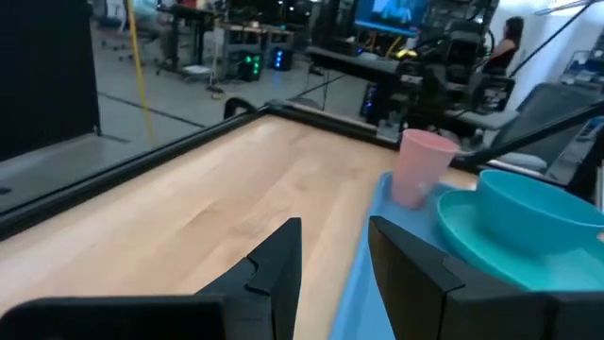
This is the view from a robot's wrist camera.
(1) In the direction the gripper is pointing, how far off is the blue bowl at (542, 221) (millimeters)? Roughly is fine.
Solution: 218
(2) Range to the cup (millimeters)? Roughly is fine.
Solution: 428
(3) side-to-side offset of the blue bowl at (542, 221) from fingertips
Measure in millimeters. Roughly is fine. Count right as positive.
Solution: 268
